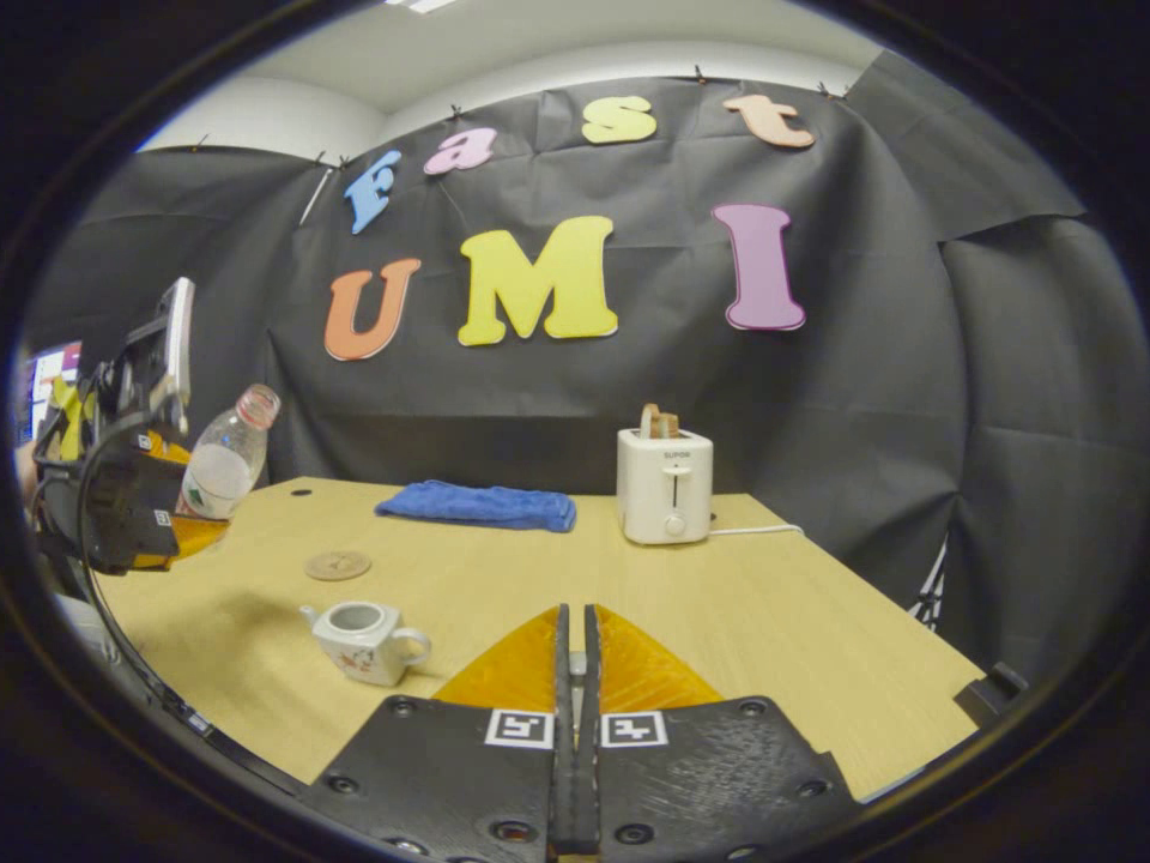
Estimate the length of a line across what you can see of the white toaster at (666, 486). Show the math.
Physical size ~ 13.5 cm
Edges: (617, 486), (710, 486)
Size in pixels = 710 - 617 = 93 px
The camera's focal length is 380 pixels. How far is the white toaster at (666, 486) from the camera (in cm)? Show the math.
Distance = focal length * physical size / size in pixels = 380 * 13.5 / 93 = 55.2 cm
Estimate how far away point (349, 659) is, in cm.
18.8
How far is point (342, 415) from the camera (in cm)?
86.5
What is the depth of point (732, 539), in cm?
52.9
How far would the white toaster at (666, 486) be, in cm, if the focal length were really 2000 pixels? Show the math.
Distance = focal length * physical size / size in pixels = 2000 * 13.5 / 93 = 290.3 cm
